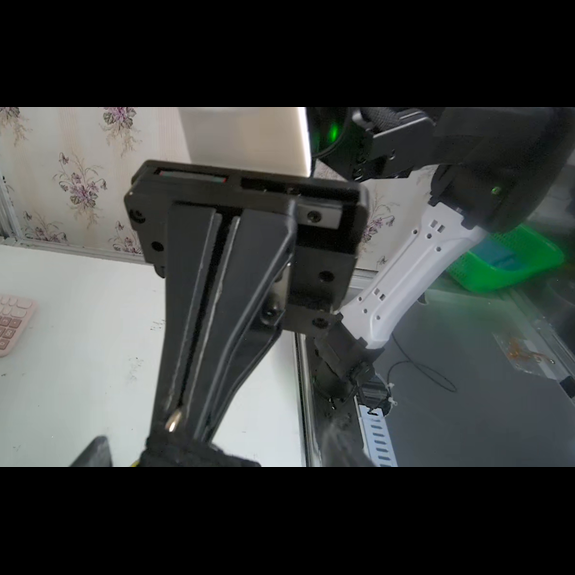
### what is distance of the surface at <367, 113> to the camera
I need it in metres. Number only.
0.209

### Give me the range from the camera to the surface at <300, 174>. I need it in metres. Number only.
0.127

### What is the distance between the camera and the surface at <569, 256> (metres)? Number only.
0.918

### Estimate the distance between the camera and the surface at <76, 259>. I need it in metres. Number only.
0.656

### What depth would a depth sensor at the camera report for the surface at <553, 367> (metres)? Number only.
0.788

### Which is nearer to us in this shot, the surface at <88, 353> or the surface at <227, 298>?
surface at <227, 298>

